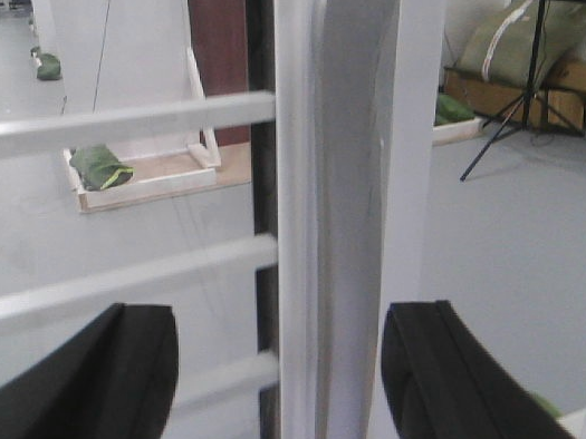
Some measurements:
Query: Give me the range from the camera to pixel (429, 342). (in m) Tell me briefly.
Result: Pixel (429, 342) is at a depth of 0.100 meters.
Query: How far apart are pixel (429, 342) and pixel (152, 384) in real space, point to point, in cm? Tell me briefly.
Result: The actual distance between pixel (429, 342) and pixel (152, 384) is close to 4.9 centimeters.
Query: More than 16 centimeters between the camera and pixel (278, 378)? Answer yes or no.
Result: Yes
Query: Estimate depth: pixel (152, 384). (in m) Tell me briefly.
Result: Pixel (152, 384) is at a depth of 0.097 meters.
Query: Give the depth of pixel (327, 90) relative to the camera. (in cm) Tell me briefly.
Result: Seen from the camera, pixel (327, 90) lies at a depth of 22.4 centimeters.
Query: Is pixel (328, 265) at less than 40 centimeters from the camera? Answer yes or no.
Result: Yes
